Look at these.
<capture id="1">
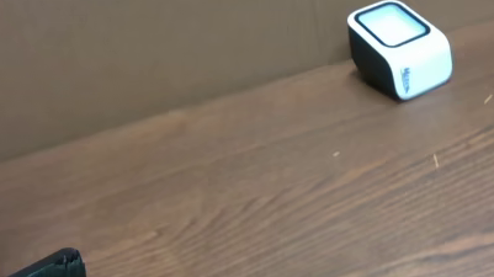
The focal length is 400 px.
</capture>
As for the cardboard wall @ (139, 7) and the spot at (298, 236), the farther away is the cardboard wall @ (139, 7).
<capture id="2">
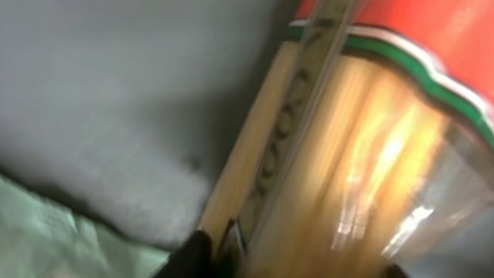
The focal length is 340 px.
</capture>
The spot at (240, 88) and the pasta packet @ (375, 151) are 2.3 inches apart.
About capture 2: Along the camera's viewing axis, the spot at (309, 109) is 2.4 inches out.
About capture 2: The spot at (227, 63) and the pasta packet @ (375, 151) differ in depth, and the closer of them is the pasta packet @ (375, 151).
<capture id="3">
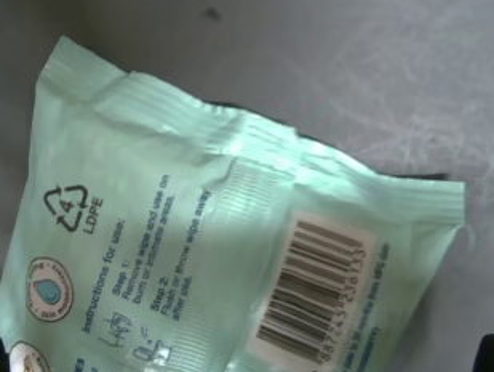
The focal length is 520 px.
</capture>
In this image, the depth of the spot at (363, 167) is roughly 4.2 inches.
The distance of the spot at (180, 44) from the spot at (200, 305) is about 2.1 inches.
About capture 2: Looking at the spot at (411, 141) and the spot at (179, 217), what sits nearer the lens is the spot at (411, 141).
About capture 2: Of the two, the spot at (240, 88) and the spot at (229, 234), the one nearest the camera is the spot at (229, 234).
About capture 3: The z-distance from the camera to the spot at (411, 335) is 4.4 inches.
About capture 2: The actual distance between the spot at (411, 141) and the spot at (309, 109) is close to 0.8 inches.
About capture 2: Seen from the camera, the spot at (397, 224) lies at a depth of 2.4 inches.
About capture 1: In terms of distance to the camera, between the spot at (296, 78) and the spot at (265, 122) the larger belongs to the spot at (296, 78).
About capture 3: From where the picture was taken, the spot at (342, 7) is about 4.0 inches away.
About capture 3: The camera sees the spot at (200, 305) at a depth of 4.0 inches.
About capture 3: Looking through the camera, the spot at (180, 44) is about 4.2 inches away.
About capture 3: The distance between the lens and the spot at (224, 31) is 4.2 inches.
